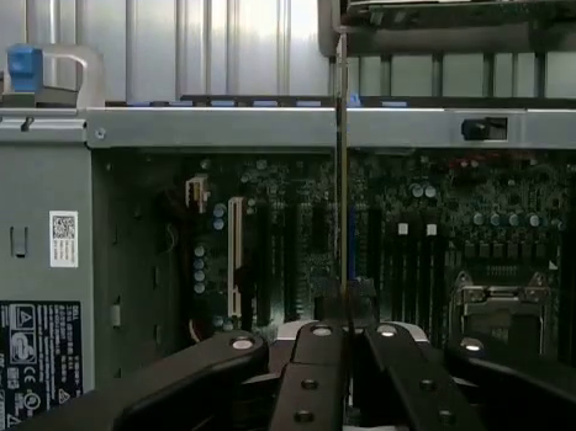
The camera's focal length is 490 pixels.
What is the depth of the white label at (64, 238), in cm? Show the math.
True size ≈ 2.5 cm
Edge pixels: (64, 211), (64, 266)
Apparent size = 266 - 211 = 55 px
Depth = focal length * true size / apparent size = 490 * 2.5 / 55 = 22.3 cm
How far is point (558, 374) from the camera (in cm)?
8.9
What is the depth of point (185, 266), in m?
0.356
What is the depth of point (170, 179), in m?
0.333
